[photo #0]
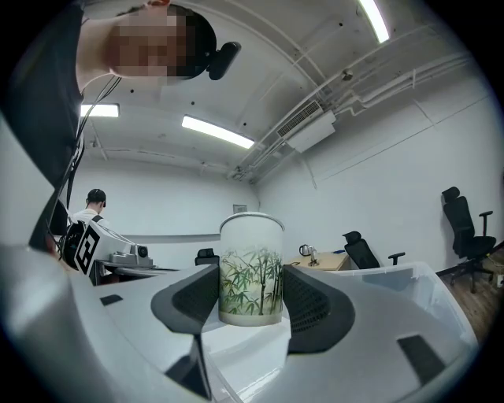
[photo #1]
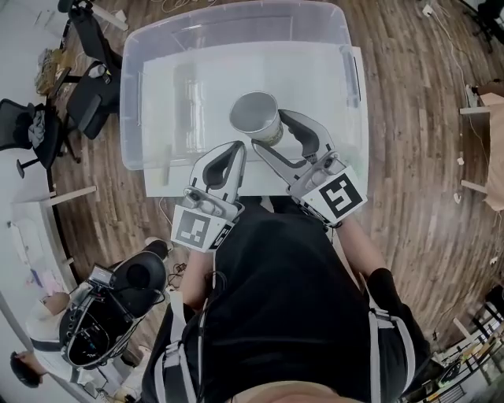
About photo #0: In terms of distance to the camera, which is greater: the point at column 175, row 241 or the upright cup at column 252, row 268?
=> the point at column 175, row 241
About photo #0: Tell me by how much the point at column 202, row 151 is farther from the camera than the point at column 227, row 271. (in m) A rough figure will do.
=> 2.4 m
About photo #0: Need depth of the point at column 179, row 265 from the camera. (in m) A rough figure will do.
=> 1.9 m
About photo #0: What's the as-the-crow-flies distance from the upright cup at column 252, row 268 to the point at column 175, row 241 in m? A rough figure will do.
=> 2.5 m
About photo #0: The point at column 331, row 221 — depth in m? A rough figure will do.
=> 1.9 m
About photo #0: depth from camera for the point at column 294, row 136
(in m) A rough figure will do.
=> 1.9 m
